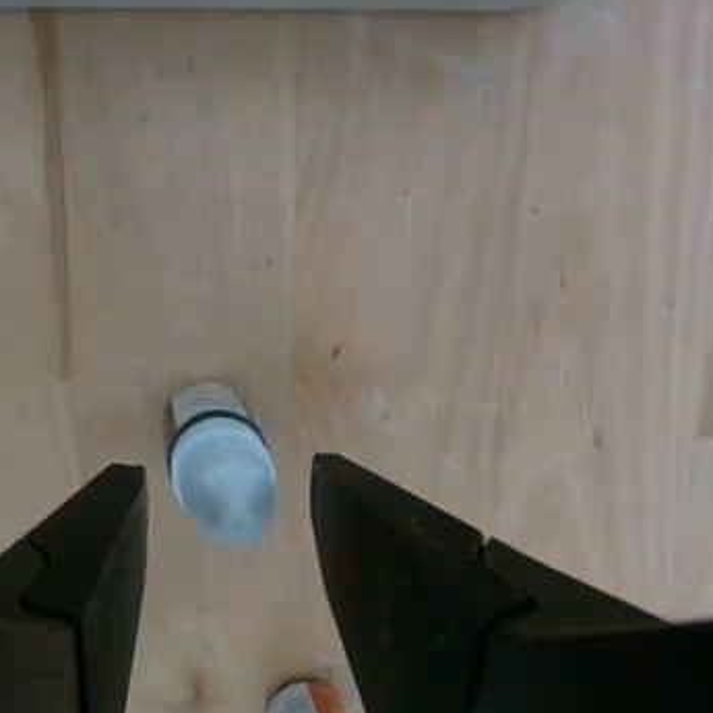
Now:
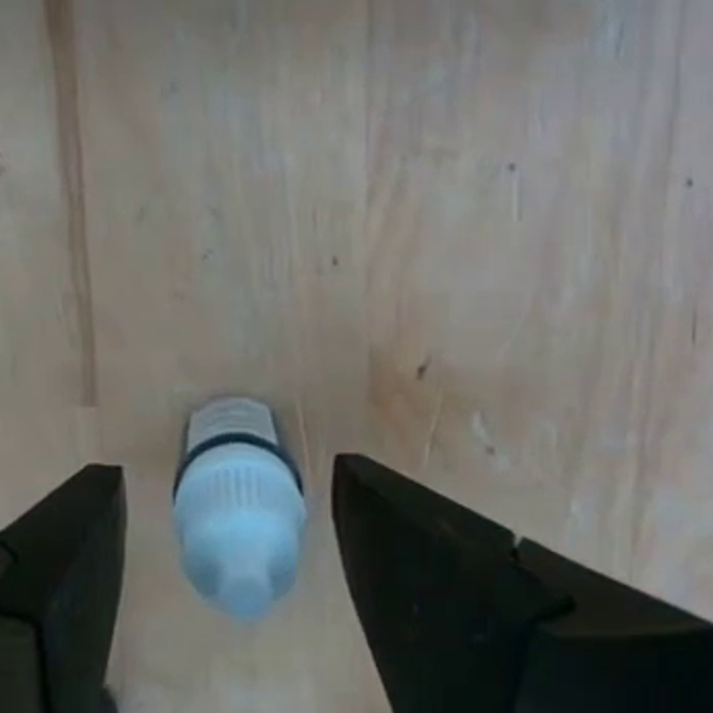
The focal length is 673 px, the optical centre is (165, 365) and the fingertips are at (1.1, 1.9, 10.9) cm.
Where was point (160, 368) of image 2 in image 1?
[127, 350]
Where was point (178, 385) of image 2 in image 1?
[142, 363]
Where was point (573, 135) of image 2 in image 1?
[452, 170]
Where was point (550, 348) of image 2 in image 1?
[433, 335]
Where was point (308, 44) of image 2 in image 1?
[249, 88]
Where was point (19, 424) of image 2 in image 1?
[4, 396]
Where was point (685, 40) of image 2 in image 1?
[531, 103]
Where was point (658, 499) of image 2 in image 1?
[509, 451]
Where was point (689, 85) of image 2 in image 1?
[534, 137]
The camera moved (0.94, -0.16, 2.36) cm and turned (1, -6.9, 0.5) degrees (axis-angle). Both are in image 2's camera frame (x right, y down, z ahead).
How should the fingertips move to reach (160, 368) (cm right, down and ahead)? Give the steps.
Match in image 1: (127, 350)
Lens distortion: small
With the camera's turn undone = (127, 350) rotated by (-1, 6.9, -0.5) degrees = (208, 362)
Parallax in x = 208 - 160 = 48 px
Pixels from centre = 208 - 165 = 43 px
Depth = (focal length · move right - pixels from centre · move ahead) / parallax = (673 · 0.94 - 43 · 2.36) / 48 = (632.62 - 101.48) / 48 = 531.14 / 48 = 11.1 cm
Right of the camera = (x - centre x) · depth / focal length = (160 - 165) · 11.1 / 673 = -0.1 cm
Down from the camera = (y - centre y) · depth / focal length = (368 - 365) · 11.1 / 673 = 0.0 cm
From the fingertips = (right, down, depth) - fingertips = (-0.1, 0.0, 11.1) - (1.1, 1.9, 10.9) = (-1.2, -1.9, 0.2) cm
Between the fingers? maybe
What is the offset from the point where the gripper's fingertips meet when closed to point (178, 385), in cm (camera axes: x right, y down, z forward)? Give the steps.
Match in image 1: (142, 363)
Lens distortion: small
With the camera's turn undone = (142, 363) rotated by (-1, 6.9, -0.5) degrees = (223, 375)
Parallax in x = 223 - 178 = 45 px
Pixels from centre = 223 - 165 = 58 px
Depth = (focal length · move right - pixels from centre · move ahead) / parallax = (673 · 0.94 - 58 · 2.36) / 45 = (632.62 - 136.88) / 45 = 495.74 / 45 = 11.0 cm
Right of the camera = (x - centre x) · depth / focal length = (178 - 165) · 11.0 / 673 = 0.2 cm
Down from the camera = (y - centre y) · depth / focal length = (385 - 365) · 11.0 / 673 = 0.3 cm
From the fingertips = (right, down, depth) - fingertips = (0.2, 0.3, 11.0) - (1.1, 1.9, 10.9) = (-0.9, -1.6, 0.1) cm
Between the fingers? maybe
